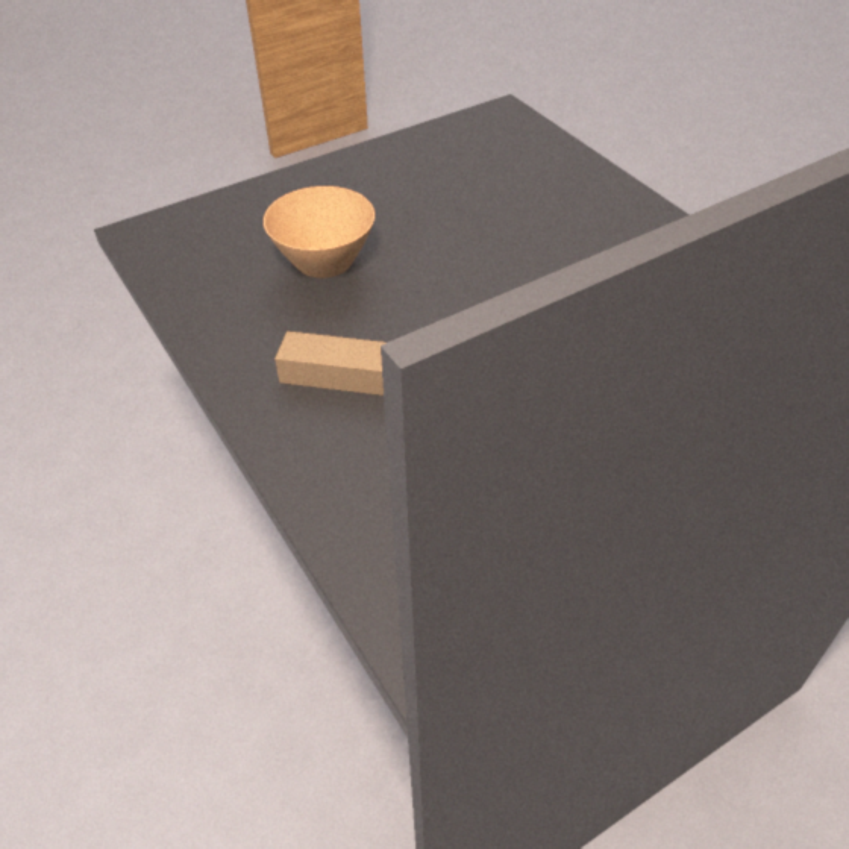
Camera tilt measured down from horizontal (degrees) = 47
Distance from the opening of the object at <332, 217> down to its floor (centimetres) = 7.5
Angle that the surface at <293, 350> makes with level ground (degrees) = 0
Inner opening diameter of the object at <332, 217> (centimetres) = 15.6
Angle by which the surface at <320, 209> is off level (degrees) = 64
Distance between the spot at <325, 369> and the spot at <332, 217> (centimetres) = 33.2
